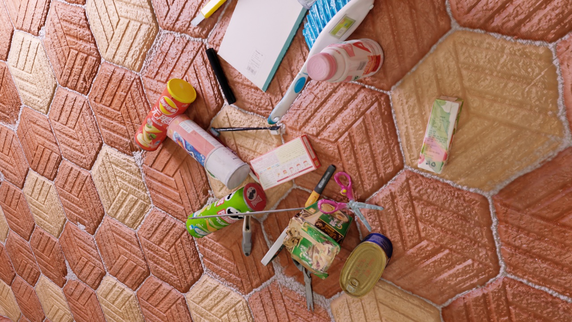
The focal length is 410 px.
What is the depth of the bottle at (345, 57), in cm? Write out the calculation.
Edge pixels: (306, 70), (383, 54)
True size parallel to the image plane ≈ 12.8 cm
Apparent size = √((383 − 306)² + (70 − 54)²) = 79 px
Depth = focal length × true size ÷ apparent size = 410 × 12.8 ÷ 79 = 66.4 cm
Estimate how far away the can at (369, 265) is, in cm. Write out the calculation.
Edge pixels: (384, 235), (346, 293)
True size parallel to the image plane ≈ 14.3 cm
Apparent size = √((384 − 346)² + (293 − 235)²) = 69 px
Depth = focal length × true size ÷ apparent size = 410 × 14.3 ÷ 69 = 85.0 cm
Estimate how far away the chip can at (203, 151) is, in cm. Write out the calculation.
Edge pixels: (171, 120), (243, 181)
True size parallel to the image plane ≈ 21.9 cm
Apparent size = √((243 − 171)² + (181 − 120)²) = 94 px
Depth = focal length × true size ÷ apparent size = 410 × 21.9 ÷ 94 = 95.5 cm
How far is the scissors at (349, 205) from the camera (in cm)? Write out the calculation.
Edge pixels: (320, 200), (370, 231)
True size parallel to the image plane ≈ 11.8 cm
Apparent size = √((370 − 320)² + (231 − 200)²) = 59 px
Depth = focal length × true size ÷ apparent size = 410 × 11.8 ÷ 59 = 82.0 cm
